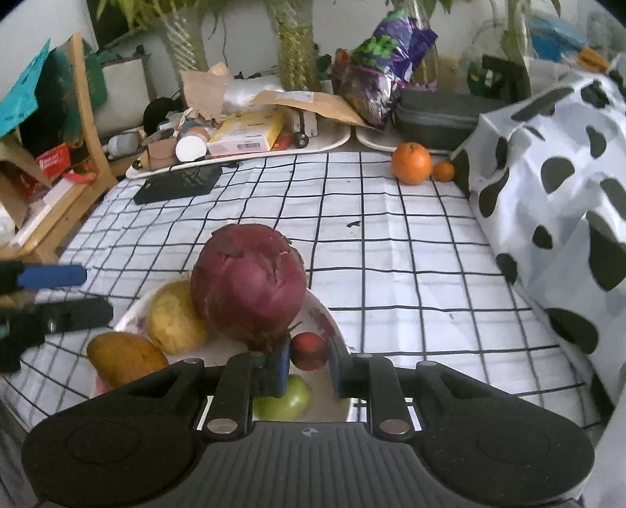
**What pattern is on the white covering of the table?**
A grid of dark lines

**What's the z-distance of the grey zip case near x=442, y=113 from the camera?**
Roughly 31.6 centimeters.

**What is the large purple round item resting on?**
It is resting on a plate with other produce.

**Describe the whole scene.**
A black gripper reaches toward a plate of produce on a table with a white cover. Farther back are trays of assorted items, a shiny purple bag and some tall glass vases with greenery. A wooden chair stands at the left, and a white cloth with dark spots hangs at the right.

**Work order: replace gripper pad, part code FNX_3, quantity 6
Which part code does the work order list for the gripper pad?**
The work order lists part code FNX_3.

**how far away is the yellow fruit near x=174, y=318 from the camera in this shot**
Its depth is about 18.5 centimeters.

